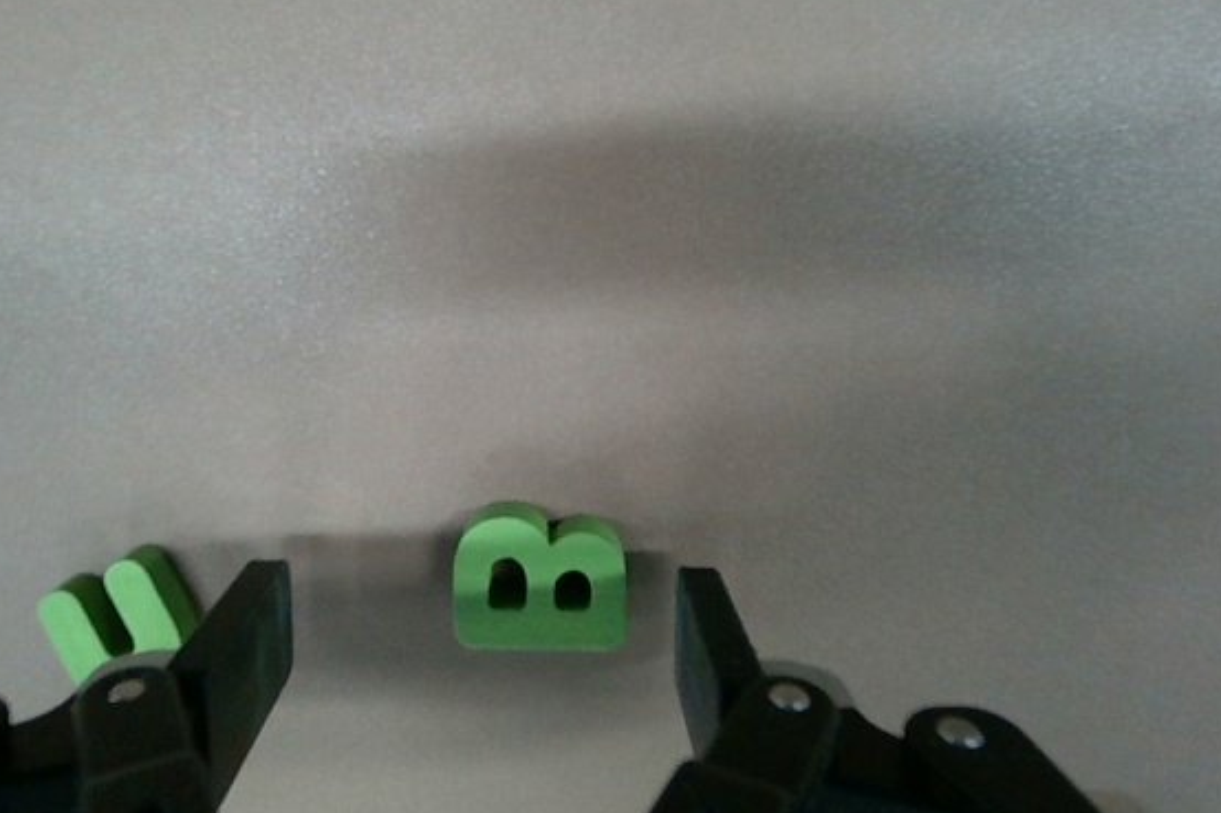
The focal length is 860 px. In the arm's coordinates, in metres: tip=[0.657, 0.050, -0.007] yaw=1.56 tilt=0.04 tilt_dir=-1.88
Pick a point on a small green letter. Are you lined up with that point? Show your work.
Small green letter: at (536, 587)
Where the gripper would land: (482, 623)
Gap right in the picture ≈ 0.012 m
Gap up in the picture ≈ 0.011 m
Picture right, in the arm's axes = (cos(yaw), sin(yaw)) = (cos(1.56), sin(1.56)) = (0.011, 1.000)
Picture up, in the arm's axes = (-sin(yaw), cos(yaw)) = (-1.000, 0.011)
Move = gap right × picture right + gap up × picture up = 0.012 × (0.011, 1.000) + 0.011 × (-1.000, 0.011) = (-0.011, 0.012) m
New position = tip + move = (0.657, 0.050) + (-0.011, 0.012) = (0.646, 0.062) m
Length of the move = √((-0.011)² + 0.012²) = 0.016 m
Lined up (within 0.02 m)? 0.016 < 0.02, so yes
